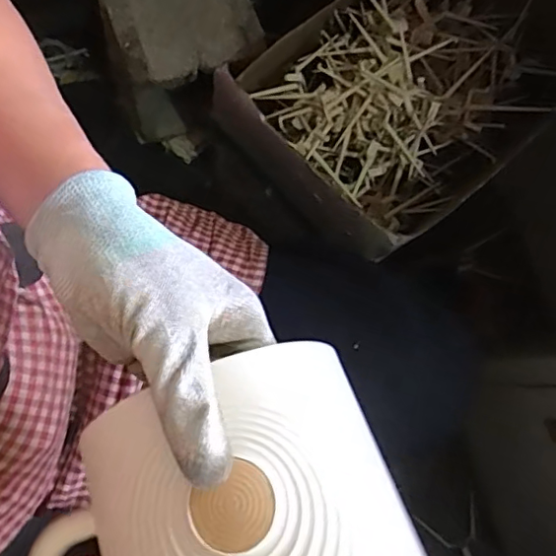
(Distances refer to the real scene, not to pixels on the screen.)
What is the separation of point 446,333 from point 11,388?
0.837 m

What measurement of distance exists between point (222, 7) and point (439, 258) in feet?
1.783

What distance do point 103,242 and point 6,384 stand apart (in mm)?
141

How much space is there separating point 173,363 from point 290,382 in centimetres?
5.5

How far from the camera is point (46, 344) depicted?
353 mm

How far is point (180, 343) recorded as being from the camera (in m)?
0.229

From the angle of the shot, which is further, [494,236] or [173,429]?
[494,236]

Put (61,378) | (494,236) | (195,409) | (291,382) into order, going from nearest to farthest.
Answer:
(195,409) → (291,382) → (61,378) → (494,236)

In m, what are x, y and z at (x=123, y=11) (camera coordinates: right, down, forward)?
(-0.198, -0.342, 0.689)

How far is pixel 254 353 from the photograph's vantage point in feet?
0.836

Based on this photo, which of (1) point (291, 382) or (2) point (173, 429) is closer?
(2) point (173, 429)

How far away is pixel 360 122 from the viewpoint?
0.673 m

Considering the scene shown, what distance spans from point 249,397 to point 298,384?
2.3cm

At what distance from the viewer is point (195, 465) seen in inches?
8.53

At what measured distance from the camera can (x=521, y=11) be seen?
72.5cm

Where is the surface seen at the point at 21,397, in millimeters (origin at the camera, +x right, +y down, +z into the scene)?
(-153, 71, 335)

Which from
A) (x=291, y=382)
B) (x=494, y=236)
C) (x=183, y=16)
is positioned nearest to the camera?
(x=291, y=382)

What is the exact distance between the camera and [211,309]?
252 mm

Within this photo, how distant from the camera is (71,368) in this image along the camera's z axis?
37.2 centimetres

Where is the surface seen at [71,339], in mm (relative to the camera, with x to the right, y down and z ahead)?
(-136, 40, 370)

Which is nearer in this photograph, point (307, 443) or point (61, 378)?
point (307, 443)

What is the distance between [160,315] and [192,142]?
27.37 inches

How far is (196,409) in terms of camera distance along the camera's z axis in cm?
22.0
